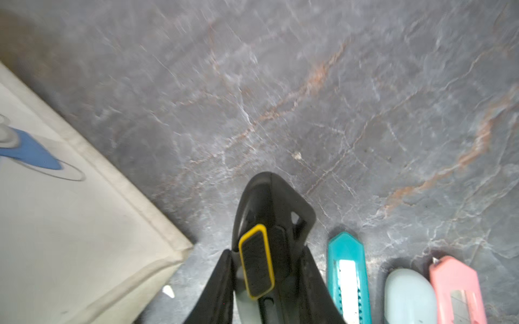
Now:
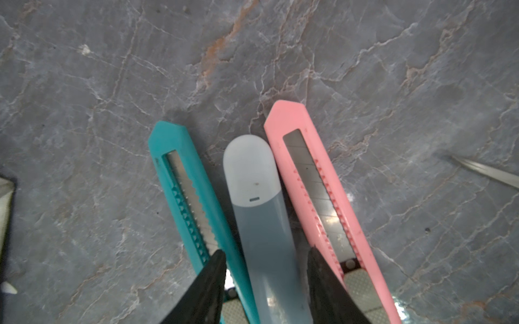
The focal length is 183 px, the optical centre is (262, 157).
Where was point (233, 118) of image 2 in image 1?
[400, 248]
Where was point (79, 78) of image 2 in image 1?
[285, 172]
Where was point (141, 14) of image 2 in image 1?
[351, 148]
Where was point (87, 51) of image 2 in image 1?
[299, 157]
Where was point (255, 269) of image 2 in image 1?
out of view
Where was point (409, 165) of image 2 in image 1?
out of view
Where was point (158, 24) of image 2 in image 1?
[361, 159]
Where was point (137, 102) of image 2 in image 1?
[324, 205]
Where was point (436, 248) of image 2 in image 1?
out of view
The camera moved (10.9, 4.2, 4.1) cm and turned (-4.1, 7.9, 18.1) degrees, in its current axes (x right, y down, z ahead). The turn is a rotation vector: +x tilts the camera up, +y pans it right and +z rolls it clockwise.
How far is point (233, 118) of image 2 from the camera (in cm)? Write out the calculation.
In image 1: (400, 248)
Lens distortion: small, but non-square pixels can throw off triangulation
Depth by eye ≈ 10.6 cm
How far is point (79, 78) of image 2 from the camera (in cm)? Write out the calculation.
In image 1: (285, 172)
Lens distortion: small
With the camera's turn undone = (285, 172) rotated by (4.1, -7.9, -18.1) degrees = (261, 155)
Parallax in x = 261 - 79 = 182 px
Pixels from centre = 261 - 262 = -1 px
Depth = (focal length · move right - pixels from centre · move ahead) / parallax = (183 · 10.9 - (-1) · 4.1) / 182 = (1994.7 - (-4.1)) / 182 = 1998.8 / 182 = 11.0 cm
